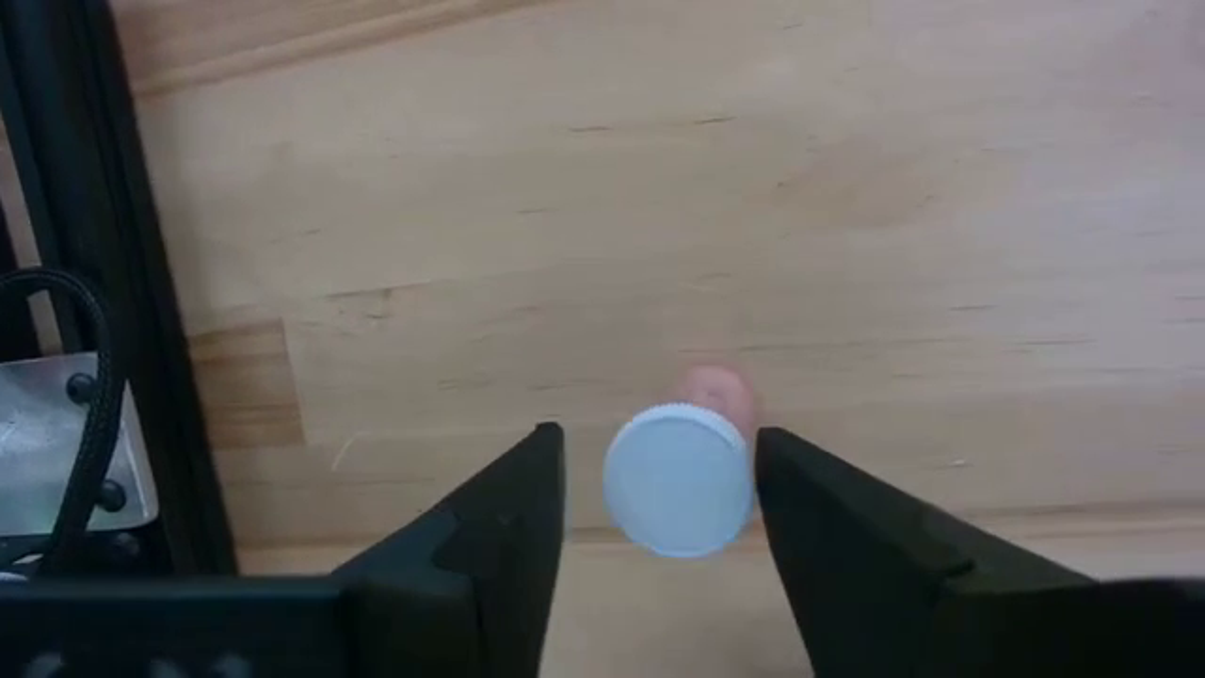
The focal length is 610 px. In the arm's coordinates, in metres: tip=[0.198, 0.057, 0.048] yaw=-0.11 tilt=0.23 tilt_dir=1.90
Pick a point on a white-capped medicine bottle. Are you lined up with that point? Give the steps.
White-capped medicine bottle: pixel (680, 479)
Spot straight below the gripper: (663, 450)
Offset right in the picture ≈ 0.003 m
Offset up in the picture ≈ -0.006 m
Picture right, in the arm's axes = (cos(yaw), sin(yaw)) = (cos(-0.11), sin(-0.11)) = (0.994, -0.110)
Picture up, in the arm's axes = (-sin(yaw), cos(yaw)) = (0.110, 0.994)
Move = offset right * picture right + offset up * picture up = 0.003 * (0.994, -0.110) + (-0.006) * (0.110, 0.994) = (0.002, -0.006) m
New position = tip + move = (0.198, 0.057) + (0.002, -0.006) = (0.200, 0.051) m
Length of the move = sqrt(0.002^2 + (-0.006)^2) = 0.006 m
Lined up (within 0.02 m)? 0.006 < 0.02, so yes
